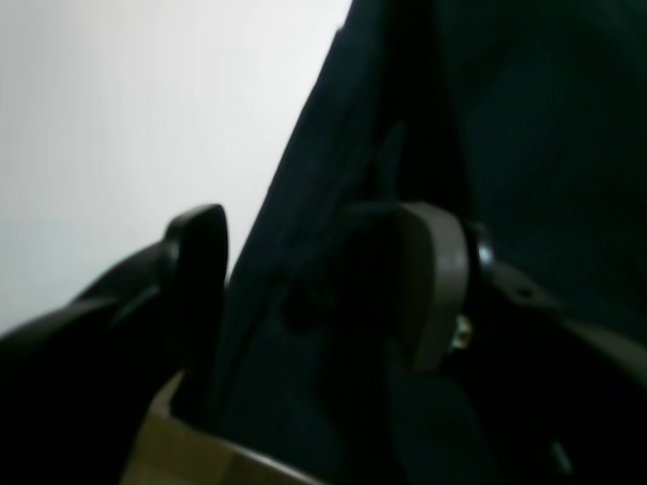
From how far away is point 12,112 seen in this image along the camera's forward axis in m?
0.160

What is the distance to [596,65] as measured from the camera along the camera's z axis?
164mm

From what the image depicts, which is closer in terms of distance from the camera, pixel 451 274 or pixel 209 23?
pixel 451 274

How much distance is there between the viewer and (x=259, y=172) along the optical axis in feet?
0.514

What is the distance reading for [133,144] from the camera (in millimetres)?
159

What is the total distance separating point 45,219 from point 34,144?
0.031 metres

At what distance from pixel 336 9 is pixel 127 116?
0.307 feet

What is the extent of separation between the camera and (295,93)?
16.1cm

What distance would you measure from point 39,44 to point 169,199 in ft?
0.278

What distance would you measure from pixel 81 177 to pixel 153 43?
0.201 feet

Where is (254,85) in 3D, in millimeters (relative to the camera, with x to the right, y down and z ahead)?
(-27, -63, 161)

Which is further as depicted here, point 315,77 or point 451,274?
point 315,77

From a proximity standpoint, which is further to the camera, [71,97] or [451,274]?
[71,97]

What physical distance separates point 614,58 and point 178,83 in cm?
17.7

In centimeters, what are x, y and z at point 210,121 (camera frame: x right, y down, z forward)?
(-4.5, -4.8, 16.0)

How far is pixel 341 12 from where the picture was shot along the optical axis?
16.4 cm

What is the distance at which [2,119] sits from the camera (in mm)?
160

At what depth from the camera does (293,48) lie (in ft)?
0.532

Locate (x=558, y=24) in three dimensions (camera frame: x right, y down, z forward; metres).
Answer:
(0.095, -0.088, 0.165)

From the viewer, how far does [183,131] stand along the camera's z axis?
160 mm

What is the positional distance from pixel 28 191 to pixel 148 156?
0.168 feet
